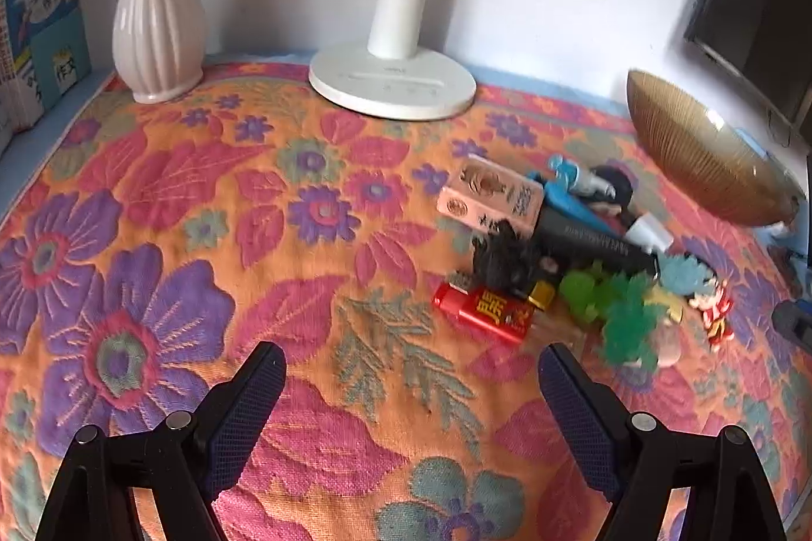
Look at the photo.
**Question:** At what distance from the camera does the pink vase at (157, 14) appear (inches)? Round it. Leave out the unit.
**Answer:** 7

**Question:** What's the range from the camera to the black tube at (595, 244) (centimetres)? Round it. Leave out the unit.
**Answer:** 18

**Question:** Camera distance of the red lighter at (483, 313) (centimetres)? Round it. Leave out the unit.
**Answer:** 16

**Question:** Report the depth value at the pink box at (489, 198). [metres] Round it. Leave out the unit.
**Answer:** 0.19

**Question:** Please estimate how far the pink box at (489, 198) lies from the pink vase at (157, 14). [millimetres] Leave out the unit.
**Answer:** 288

